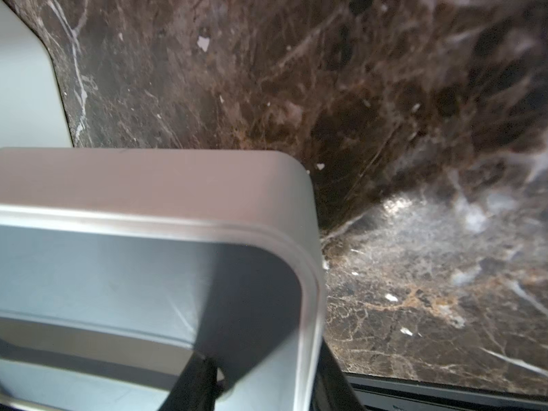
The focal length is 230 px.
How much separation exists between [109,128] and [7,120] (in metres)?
0.084

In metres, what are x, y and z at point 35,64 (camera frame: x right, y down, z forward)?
(-0.196, -0.108, 0.178)

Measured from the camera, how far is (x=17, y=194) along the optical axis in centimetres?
6.3

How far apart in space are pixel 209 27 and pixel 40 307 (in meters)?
0.123

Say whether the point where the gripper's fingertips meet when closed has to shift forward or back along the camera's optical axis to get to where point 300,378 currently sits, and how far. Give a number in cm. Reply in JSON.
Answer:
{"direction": "back", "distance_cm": 2.3}

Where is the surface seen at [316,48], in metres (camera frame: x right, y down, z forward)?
(0.016, -0.055, 0.089)

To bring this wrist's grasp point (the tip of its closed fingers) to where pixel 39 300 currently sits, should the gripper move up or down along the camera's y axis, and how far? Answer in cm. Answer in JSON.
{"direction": "up", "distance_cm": 2.4}

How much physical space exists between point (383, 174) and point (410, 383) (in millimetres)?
155

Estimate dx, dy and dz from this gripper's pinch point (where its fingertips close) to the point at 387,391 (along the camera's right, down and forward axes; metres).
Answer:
(0.097, 0.087, 0.094)

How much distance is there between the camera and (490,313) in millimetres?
109

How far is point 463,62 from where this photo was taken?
0.073 metres

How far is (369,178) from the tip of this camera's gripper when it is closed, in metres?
0.081

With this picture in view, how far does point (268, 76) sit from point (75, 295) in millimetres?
106

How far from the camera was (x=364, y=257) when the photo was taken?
129mm

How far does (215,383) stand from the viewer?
3.14 inches

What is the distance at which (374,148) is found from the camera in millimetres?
97

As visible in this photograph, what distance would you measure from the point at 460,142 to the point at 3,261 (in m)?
0.151

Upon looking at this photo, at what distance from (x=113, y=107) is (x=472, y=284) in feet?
0.824

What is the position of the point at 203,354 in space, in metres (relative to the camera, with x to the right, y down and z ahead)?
(-0.023, 0.046, 0.073)

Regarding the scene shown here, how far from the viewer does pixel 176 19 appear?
111 mm

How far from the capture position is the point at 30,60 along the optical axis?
0.573 ft

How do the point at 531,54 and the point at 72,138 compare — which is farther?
the point at 72,138

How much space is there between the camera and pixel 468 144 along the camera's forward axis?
8.2 centimetres

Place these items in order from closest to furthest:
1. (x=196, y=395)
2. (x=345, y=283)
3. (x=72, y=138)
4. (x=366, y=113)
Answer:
(x=196, y=395) → (x=366, y=113) → (x=345, y=283) → (x=72, y=138)

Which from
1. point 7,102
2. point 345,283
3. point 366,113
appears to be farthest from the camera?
point 7,102

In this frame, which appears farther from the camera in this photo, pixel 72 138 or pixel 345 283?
pixel 72 138

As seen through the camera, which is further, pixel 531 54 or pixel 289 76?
pixel 289 76
